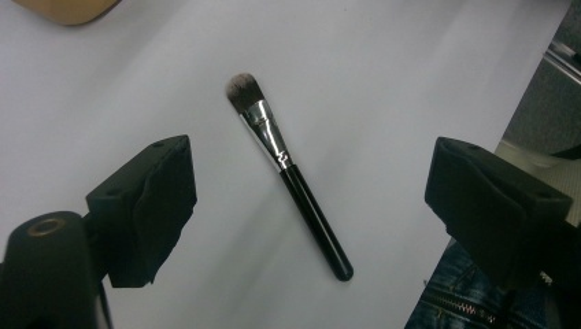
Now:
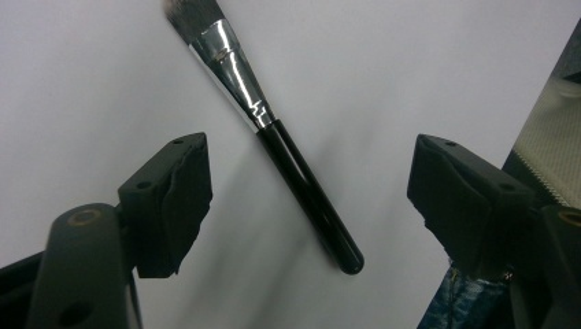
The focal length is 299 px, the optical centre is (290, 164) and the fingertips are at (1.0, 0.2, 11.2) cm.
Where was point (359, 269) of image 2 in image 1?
[350, 276]
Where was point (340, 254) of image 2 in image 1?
[335, 264]
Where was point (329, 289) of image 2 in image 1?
[323, 294]
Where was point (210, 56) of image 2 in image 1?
[253, 122]
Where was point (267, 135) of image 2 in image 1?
[287, 173]
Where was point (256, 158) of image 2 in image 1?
[278, 190]
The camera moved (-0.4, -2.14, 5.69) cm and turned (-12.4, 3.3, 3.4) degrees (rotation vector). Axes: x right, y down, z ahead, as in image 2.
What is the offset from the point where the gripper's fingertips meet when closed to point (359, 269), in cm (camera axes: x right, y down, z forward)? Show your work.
Same point in image 1: (350, 276)
Lens distortion: small
With the camera's turn undone = (350, 276) rotated by (12.4, -3.3, -3.4) degrees = (334, 203)
Parallax in y = 203 - 269 = -66 px
Pixels from centre = 203 - 164 = 39 px
Depth = (focal length * move down - pixels from centre * move ahead) / parallax = (299 * (-2.14) - 39 * 5.69) / (-66) = (-639.86 - 221.91) / (-66) = -861.77 / (-66) = 13.1 cm
Right of the camera = (x - centre x) * depth / focal length = (359 - 290) * 13.1 / 299 = 3.0 cm
Down from the camera = (y - centre y) * depth / focal length = (269 - 164) * 13.1 / 299 = 4.6 cm
From the fingertips = (right, down, depth) - fingertips = (3.0, 4.6, 13.1) - (1.0, 0.2, 11.2) = (2.0, 4.4, 1.9) cm
If I closed now, would that point be between the fingertips? no
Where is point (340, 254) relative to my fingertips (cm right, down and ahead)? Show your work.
Same point in image 1: (335, 264)
Lens distortion: small
With the camera's turn undone = (335, 264) rotated by (12.4, -3.3, -3.4) degrees = (320, 193)
Parallax in y = 193 - 254 = -61 px
Pixels from centre = 193 - 164 = 29 px
Depth = (focal length * move down - pixels from centre * move ahead) / parallax = (299 * (-2.14) - 29 * 5.69) / (-61) = (-639.86 - 165.01) / (-61) = -804.87 / (-61) = 13.2 cm
Right of the camera = (x - centre x) * depth / focal length = (340 - 290) * 13.2 / 299 = 2.2 cm
Down from the camera = (y - centre y) * depth / focal length = (254 - 164) * 13.2 / 299 = 4.0 cm
From the fingertips = (right, down, depth) - fingertips = (2.2, 4.0, 13.2) - (1.0, 0.2, 11.2) = (1.2, 3.8, 2.0) cm
If I closed now, would that point be between the fingertips? no
